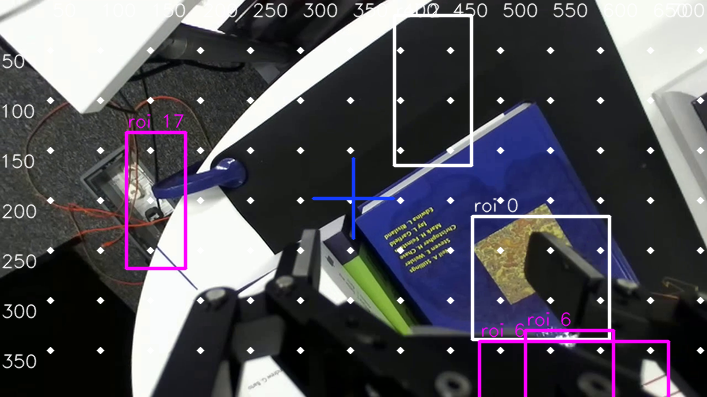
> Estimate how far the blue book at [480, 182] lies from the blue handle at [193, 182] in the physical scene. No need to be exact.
~0.26 metres.
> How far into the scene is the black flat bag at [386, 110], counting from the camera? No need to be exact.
~0.35 metres.
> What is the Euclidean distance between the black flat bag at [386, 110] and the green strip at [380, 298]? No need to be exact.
~0.18 metres.
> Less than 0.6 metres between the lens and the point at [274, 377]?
Yes.
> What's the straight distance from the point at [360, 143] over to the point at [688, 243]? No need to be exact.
~0.34 metres.
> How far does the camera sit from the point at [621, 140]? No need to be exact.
~0.35 metres.
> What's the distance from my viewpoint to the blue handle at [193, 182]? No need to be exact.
~0.35 metres.
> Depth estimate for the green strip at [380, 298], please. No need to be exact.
~0.36 metres.
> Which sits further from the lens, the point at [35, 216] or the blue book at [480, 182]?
The point at [35, 216].
